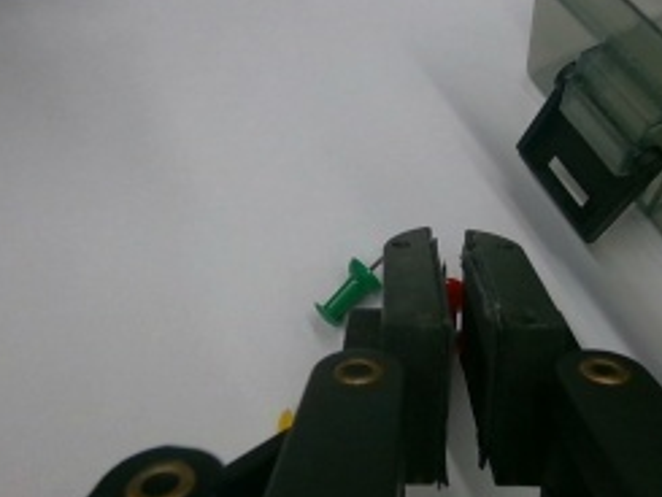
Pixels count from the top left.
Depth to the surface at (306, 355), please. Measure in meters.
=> ~0.121 m
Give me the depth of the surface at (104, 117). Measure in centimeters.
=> ~16.4 cm
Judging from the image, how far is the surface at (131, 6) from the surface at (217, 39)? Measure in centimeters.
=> ~3.4 cm
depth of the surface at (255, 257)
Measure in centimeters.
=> ~13.4 cm
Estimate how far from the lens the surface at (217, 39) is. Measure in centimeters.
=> ~17.1 cm
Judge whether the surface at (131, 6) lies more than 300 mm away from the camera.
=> no
